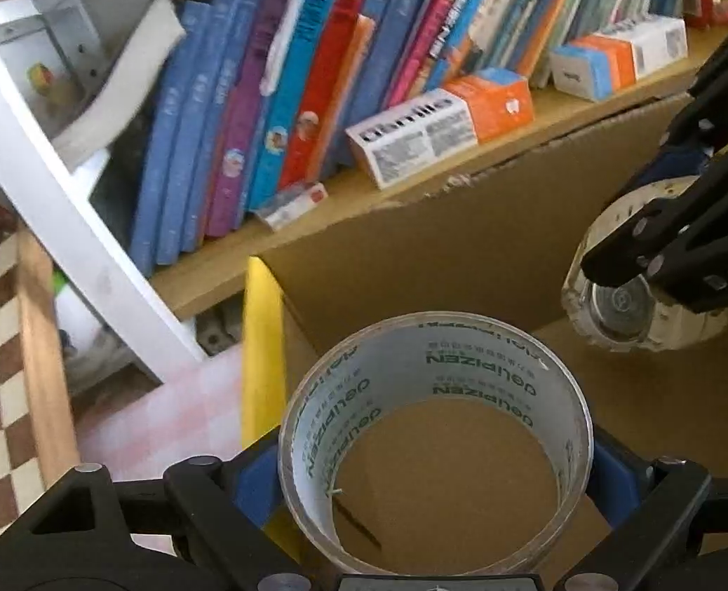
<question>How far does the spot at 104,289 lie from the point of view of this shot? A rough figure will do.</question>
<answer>34 cm</answer>
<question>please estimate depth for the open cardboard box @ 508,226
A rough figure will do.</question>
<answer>24 cm</answer>
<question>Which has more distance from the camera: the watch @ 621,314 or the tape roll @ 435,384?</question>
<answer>The watch</answer>
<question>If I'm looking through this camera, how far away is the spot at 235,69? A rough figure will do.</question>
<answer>37 cm</answer>
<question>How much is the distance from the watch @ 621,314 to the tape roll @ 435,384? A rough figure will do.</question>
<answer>9 cm</answer>
